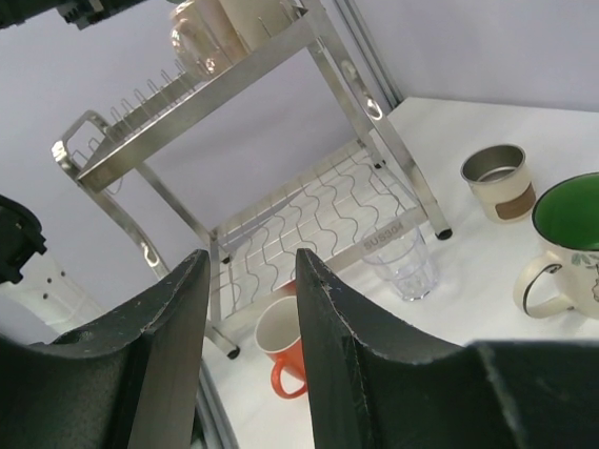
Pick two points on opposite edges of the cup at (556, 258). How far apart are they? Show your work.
Actual span ~ 13.0 cm
Endpoints: (556, 185), (556, 312)
Span in pixels = 312 - 185 = 127 px
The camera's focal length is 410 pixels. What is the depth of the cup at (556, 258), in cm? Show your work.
Depth = focal length * actual span / span in pixels = 410 * 13.0 / 127 = 42.0 cm
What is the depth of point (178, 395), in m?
0.09
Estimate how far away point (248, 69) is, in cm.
47.9
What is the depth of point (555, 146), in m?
0.61
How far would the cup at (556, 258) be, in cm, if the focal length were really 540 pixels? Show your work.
Depth = focal length * actual span / span in pixels = 540 * 13.0 / 127 = 55.3 cm
